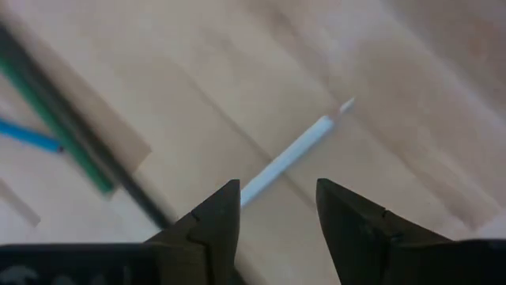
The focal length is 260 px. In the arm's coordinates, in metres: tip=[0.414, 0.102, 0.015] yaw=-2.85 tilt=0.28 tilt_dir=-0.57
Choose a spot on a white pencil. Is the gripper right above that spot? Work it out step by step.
White pencil: at (296, 150)
Going straight down, the gripper lands at: (283, 171)
Gap right in the picture ≈ 0.007 m
Gap up in the picture ≈ 0.012 m
Picture right, in the arm's axes = (cos(yaw), sin(yaw)) = (cos(-2.85), sin(-2.85)) = (-0.958, -0.287)
Picture up, in the arm's axes = (-sin(yaw), cos(yaw)) = (0.287, -0.958)
Move = gap right × picture right + gap up × picture up = 0.007 × (-0.958, -0.287) + 0.012 × (0.287, -0.958) = (-0.003, -0.014) m
New position = tip + move = (0.414, 0.102) + (-0.003, -0.014) = (0.411, 0.088) m
Length of the move = √((-0.003)² + (-0.014)²) = 0.014 m
Lined up (within 0.02 m)? 0.014 < 0.02, so yes
